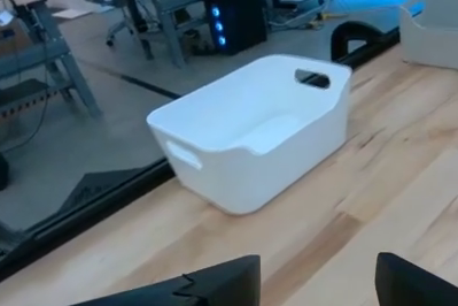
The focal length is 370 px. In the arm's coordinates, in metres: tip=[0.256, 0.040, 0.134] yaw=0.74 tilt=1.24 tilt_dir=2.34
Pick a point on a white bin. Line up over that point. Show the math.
White bin: pixel (255, 127)
Where the gripper would land: below the picture
Gap right in the picture ≈ -0.062 m
Gap up in the picture ≈ 0.382 m
Picture right, in the arm's axes = (cos(yaw), sin(yaw)) = (cos(0.74), sin(0.74)) = (0.738, 0.674)
Picture up, in the arm's axes = (-sin(yaw), cos(yaw)) = (-0.674, 0.738)
Move = gap right × picture right + gap up × picture up = -0.062 × (0.738, 0.674) + 0.382 × (-0.674, 0.738) = (-0.303, 0.240) m
New position = tip + move = (0.256, 0.040) + (-0.303, 0.240) = (-0.047, 0.280) m
Distance to move = √((-0.303)² + 0.240²) = 0.387 m
Lined up to begin with (within 0.02 m)? 0.387 ≥ 0.02, so no
